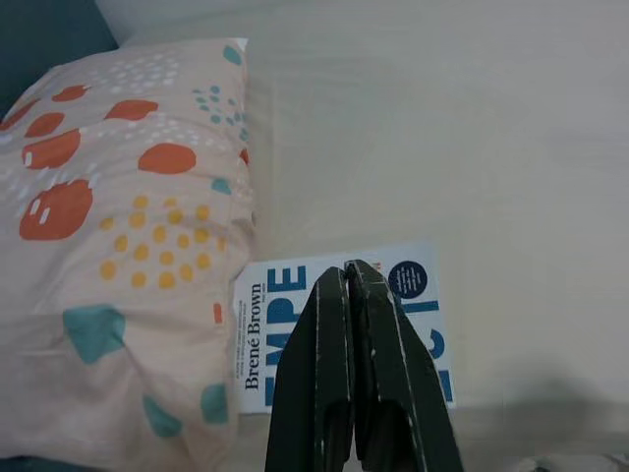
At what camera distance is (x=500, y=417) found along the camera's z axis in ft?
1.08

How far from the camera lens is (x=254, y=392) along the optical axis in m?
0.35

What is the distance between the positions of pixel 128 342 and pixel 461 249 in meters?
0.33

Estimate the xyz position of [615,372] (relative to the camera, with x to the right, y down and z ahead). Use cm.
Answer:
(24.8, 11.6, 32.1)

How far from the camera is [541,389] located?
0.32 metres

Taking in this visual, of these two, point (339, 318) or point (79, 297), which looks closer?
point (339, 318)

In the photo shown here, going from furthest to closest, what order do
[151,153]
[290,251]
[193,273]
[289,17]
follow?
[289,17]
[290,251]
[151,153]
[193,273]

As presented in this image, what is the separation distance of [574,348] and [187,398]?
0.33m

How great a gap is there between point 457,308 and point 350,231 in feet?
0.47

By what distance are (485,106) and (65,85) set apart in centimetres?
56.8

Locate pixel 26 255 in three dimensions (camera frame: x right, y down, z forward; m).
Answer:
(-0.249, 0.020, 0.335)

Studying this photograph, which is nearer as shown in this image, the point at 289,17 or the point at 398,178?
the point at 398,178

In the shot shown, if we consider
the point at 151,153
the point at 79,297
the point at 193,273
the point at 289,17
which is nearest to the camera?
the point at 79,297

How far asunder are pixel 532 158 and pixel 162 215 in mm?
422

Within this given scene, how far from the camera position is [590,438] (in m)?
0.33

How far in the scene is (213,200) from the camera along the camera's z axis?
39.5 centimetres

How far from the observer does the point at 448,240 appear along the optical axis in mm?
419

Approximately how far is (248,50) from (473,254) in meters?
0.58

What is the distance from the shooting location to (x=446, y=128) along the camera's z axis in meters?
0.52

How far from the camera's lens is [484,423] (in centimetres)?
33.2

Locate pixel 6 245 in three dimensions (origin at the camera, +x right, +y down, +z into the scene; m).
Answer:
(-0.272, 0.012, 0.343)

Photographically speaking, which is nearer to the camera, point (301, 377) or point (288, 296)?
point (301, 377)

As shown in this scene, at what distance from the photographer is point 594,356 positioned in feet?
1.08
